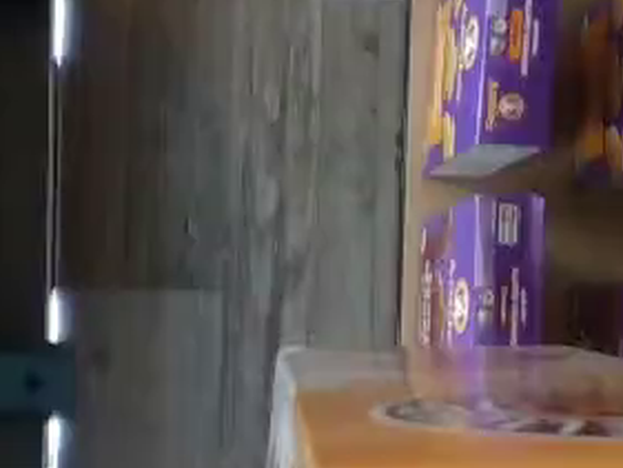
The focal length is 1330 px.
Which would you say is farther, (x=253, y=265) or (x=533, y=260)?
(x=253, y=265)

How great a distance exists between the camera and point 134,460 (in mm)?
1067

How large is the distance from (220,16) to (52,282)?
1.324ft

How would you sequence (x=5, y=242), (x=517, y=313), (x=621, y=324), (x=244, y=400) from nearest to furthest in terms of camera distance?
1. (x=5, y=242)
2. (x=517, y=313)
3. (x=621, y=324)
4. (x=244, y=400)

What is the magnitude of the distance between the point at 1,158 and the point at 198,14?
381 millimetres

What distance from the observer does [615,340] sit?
35.84 inches

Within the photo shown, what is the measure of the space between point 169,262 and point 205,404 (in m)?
0.117

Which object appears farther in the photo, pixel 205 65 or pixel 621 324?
pixel 205 65

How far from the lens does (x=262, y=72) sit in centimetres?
109.7

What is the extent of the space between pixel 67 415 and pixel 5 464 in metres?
0.046

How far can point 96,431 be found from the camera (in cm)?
106.6

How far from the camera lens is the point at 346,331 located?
1088mm

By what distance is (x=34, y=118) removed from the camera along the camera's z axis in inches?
29.70

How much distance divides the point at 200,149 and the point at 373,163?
0.143 m

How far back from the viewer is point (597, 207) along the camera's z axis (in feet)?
3.389

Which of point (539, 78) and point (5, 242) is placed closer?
point (5, 242)

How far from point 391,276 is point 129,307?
0.701ft

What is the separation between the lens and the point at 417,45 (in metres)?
1.033

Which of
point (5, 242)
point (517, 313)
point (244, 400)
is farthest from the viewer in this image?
point (244, 400)

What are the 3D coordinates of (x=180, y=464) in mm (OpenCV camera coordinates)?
(-104, 183, 1069)

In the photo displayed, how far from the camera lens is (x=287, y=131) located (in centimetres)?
109.5

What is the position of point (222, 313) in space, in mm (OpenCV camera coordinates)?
(-72, 64, 1080)

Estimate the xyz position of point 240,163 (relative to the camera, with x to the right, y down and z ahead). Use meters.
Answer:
(-0.058, -0.058, 1.090)
